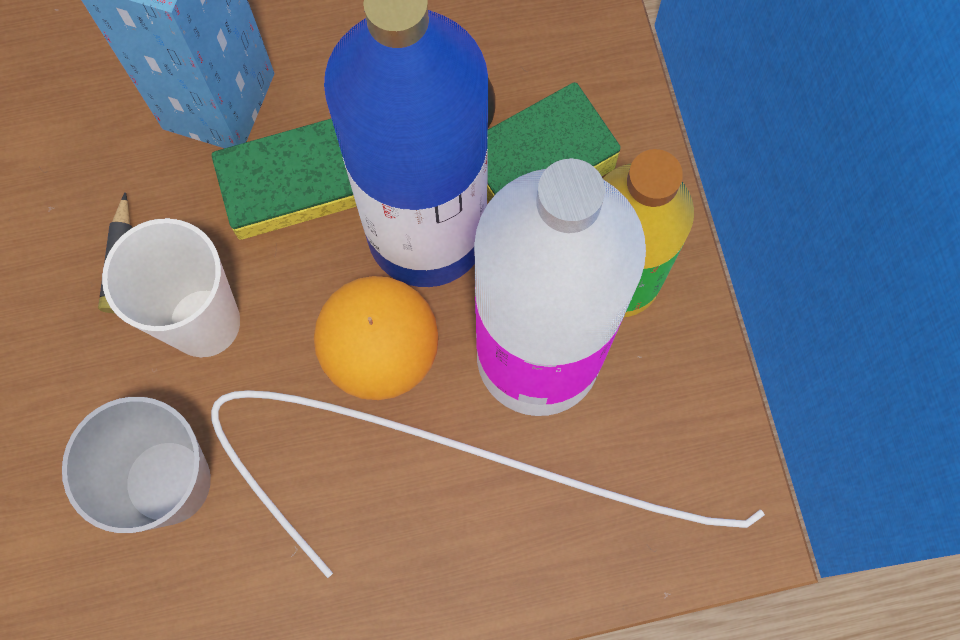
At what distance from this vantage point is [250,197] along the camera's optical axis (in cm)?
81.3

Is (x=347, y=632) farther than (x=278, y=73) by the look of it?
No

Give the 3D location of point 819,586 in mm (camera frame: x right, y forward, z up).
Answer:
(434, 1462, -341)

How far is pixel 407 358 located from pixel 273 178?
6.97 inches

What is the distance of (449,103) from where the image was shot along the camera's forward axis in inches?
23.12

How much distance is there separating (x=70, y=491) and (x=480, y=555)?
26.7 centimetres

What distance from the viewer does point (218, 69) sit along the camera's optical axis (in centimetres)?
75.7

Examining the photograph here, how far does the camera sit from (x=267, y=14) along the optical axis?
0.884 meters

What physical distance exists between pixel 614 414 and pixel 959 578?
2.899 ft

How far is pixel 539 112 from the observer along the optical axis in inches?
32.31

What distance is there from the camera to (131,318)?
2.342ft

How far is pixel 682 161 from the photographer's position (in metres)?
0.851

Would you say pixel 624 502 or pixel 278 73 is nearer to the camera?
pixel 624 502

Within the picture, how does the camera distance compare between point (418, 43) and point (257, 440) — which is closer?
point (418, 43)

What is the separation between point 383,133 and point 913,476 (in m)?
0.736

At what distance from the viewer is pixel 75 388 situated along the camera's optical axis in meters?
0.806

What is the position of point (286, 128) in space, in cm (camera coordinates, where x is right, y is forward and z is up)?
(-14.5, 85.9, 14.4)

